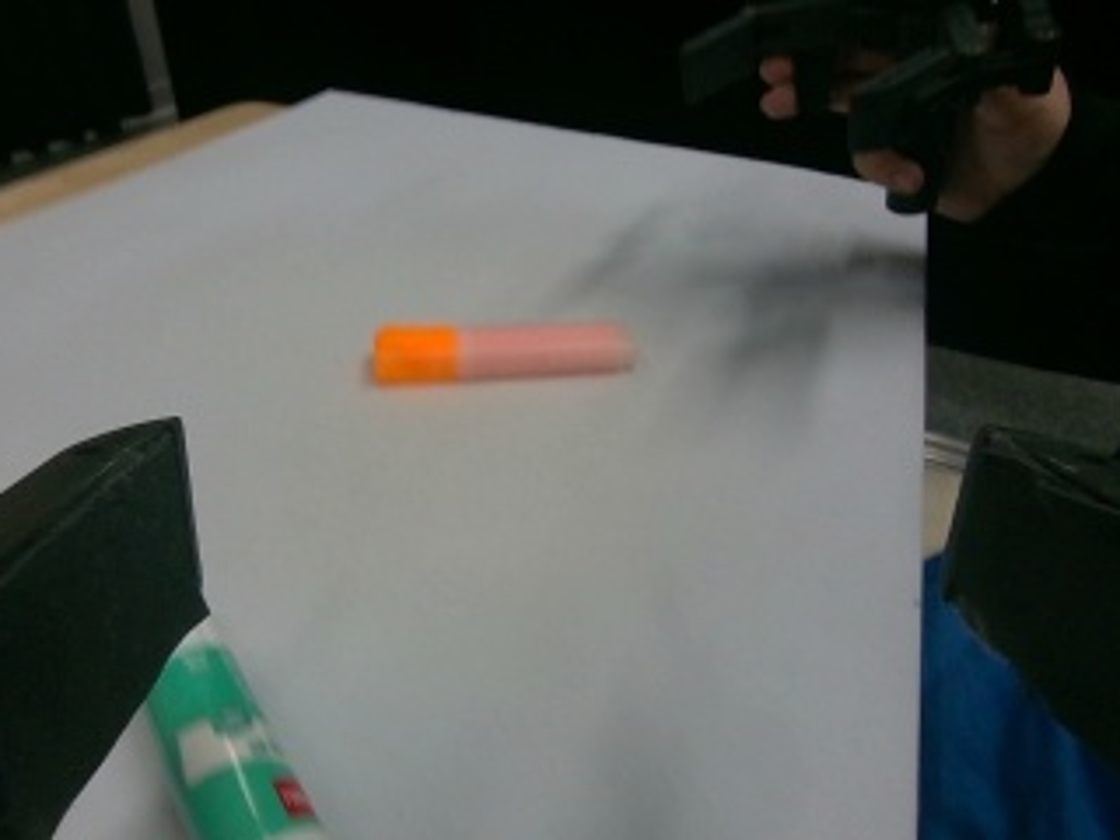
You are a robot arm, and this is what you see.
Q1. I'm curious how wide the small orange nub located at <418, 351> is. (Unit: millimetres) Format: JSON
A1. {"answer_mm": 34}

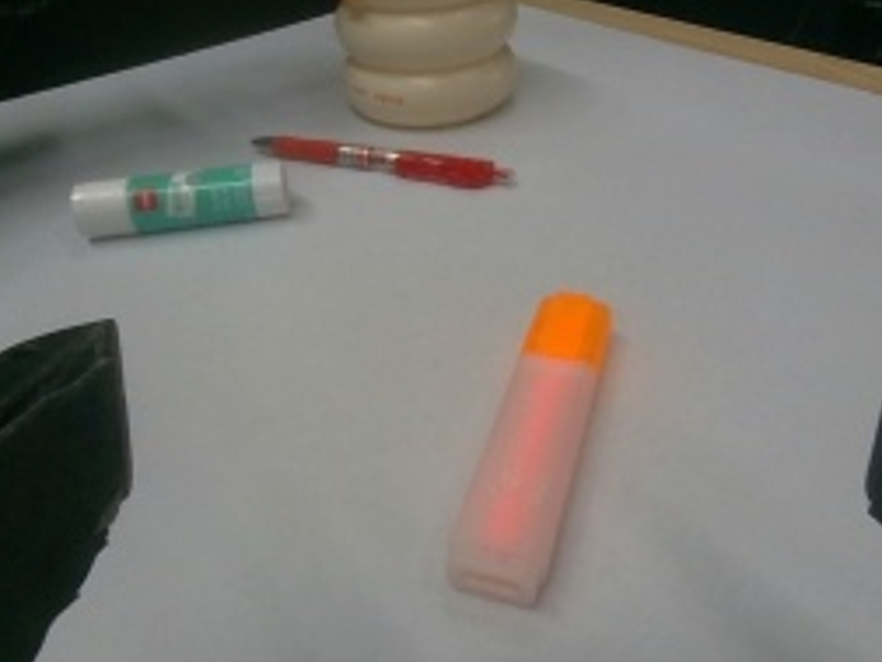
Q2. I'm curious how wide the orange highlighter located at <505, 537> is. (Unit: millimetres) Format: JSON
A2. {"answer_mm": 26}

